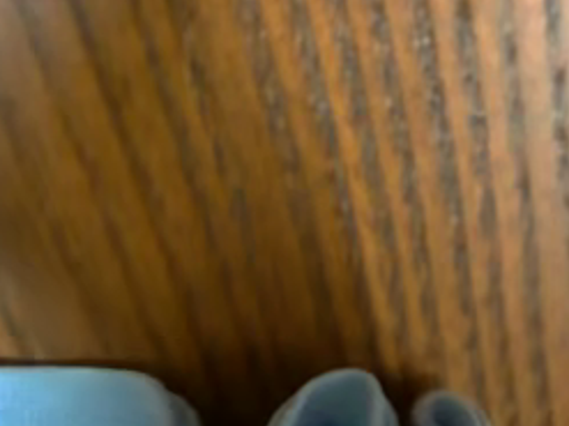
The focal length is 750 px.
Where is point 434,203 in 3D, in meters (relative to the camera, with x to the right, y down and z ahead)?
(0.016, -0.001, 0.080)

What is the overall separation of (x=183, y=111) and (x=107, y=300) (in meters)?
0.024

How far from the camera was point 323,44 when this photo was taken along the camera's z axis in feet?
0.242

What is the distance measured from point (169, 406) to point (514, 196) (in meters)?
0.047

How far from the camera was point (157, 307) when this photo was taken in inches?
3.39

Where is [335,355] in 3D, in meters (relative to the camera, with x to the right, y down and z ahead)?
(0.006, 0.017, 0.088)

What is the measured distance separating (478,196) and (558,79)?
14mm

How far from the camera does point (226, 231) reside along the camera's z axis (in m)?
0.082

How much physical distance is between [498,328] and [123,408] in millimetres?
45

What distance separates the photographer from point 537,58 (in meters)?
0.073

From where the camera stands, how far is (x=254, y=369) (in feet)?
0.291

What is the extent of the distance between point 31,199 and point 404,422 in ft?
0.166

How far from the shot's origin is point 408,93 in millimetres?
75

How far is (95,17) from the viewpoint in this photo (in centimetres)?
7.4

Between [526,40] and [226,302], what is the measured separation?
4.3 centimetres

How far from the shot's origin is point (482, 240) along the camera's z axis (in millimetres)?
81

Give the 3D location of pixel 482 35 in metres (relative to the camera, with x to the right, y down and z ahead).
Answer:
(0.020, -0.017, 0.073)

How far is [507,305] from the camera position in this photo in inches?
3.32
